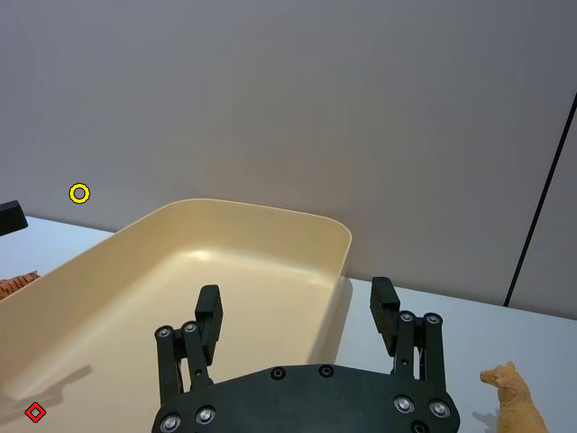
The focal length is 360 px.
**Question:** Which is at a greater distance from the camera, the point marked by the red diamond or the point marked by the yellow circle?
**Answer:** the point marked by the yellow circle

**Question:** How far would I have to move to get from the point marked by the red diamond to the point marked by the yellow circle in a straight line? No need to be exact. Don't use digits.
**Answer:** three hundred fifty-seven millimetres

